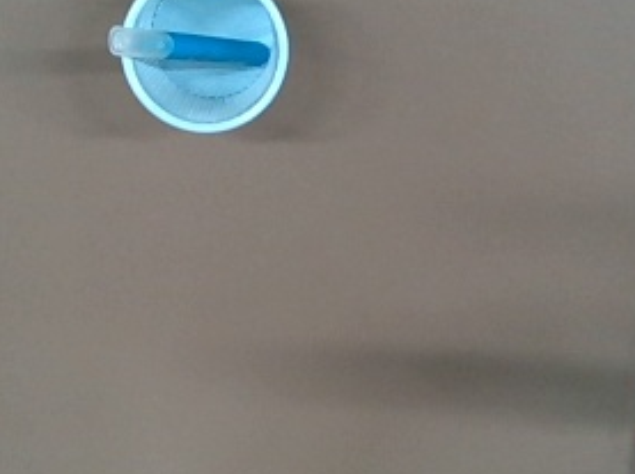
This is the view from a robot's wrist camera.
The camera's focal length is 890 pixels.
From the camera, how far is the spot at pixel (356, 147)? No need to be exact. Answer: Approx. 60 cm
Find the depth of the marker at pixel (212, 49). No need to be exact. Answer: Approx. 52 cm
What distance separates the spot at pixel (35, 33) from the camera? No need to be exact. Answer: Approx. 56 cm
Compare the spot at pixel (604, 88) with the spot at pixel (177, 106): which one is closer to the camera? Answer: The spot at pixel (177, 106)
Give me the depth of the spot at pixel (487, 69). No need to be exact. Answer: Approx. 59 cm
What's the distance to the spot at pixel (480, 282) from the camera position? No need to be exact. Answer: Approx. 63 cm
Using depth, how far is the marker at pixel (212, 49) from the spot at pixel (356, 147)? No need to be exact. Answer: Approx. 13 cm
